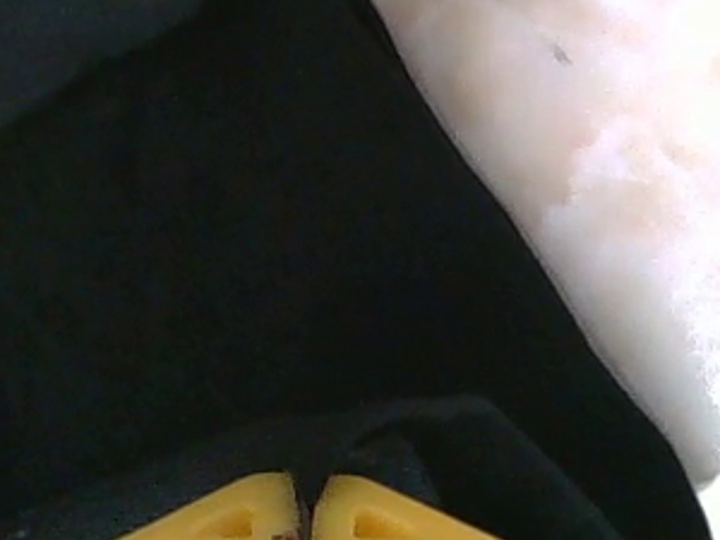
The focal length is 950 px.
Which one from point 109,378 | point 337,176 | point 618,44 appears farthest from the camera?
point 109,378

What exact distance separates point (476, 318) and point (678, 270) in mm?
31

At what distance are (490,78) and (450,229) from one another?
0.080 feet

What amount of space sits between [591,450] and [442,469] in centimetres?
3.0

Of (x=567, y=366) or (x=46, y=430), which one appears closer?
(x=567, y=366)

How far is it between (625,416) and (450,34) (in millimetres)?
65

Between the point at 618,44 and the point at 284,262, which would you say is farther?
the point at 284,262

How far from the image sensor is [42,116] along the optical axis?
0.536 ft

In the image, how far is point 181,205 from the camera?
6.33 inches

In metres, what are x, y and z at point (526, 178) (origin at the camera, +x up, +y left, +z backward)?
(0.013, -0.024, -0.139)

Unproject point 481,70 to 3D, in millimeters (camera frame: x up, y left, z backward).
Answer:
(28, -17, -132)

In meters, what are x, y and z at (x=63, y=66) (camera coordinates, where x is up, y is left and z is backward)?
(0.034, 0.050, -0.155)

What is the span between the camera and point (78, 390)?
195mm

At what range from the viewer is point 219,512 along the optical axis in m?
0.084

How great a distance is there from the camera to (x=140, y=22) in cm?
14.4

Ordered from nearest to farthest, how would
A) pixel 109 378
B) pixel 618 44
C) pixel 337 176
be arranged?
pixel 618 44 < pixel 337 176 < pixel 109 378

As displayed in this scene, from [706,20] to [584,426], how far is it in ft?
0.218

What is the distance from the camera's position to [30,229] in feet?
0.583

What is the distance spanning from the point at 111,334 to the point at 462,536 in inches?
4.63

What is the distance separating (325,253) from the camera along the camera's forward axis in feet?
0.507

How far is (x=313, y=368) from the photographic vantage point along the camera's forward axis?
0.168 m

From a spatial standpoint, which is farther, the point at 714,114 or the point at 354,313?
the point at 354,313

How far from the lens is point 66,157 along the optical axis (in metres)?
0.166
